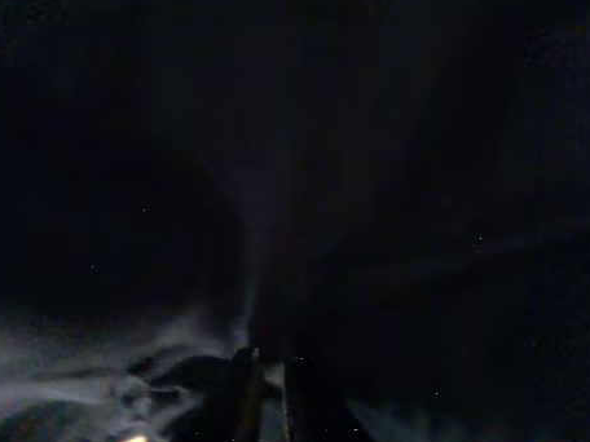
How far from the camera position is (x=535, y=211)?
0.261 feet

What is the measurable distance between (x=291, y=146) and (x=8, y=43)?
5.6 centimetres

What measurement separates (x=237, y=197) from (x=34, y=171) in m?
0.042

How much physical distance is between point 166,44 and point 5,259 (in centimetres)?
5.8

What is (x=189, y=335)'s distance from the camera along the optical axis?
0.095 meters

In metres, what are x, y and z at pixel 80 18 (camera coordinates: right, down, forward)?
(-0.038, -0.036, 0.072)

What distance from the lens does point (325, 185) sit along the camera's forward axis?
0.080 meters

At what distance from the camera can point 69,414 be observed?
0.103 metres

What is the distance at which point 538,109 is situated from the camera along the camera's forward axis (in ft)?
0.240

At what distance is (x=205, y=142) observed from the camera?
0.079 meters

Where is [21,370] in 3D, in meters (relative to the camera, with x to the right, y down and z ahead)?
(-0.066, 0.036, 0.097)

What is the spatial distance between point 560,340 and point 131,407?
96 millimetres

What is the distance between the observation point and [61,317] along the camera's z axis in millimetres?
91

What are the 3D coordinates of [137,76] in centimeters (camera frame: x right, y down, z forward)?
(-2.9, -2.6, 7.5)

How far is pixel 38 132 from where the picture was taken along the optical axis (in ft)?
0.260

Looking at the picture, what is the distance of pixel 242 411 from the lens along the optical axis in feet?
0.215
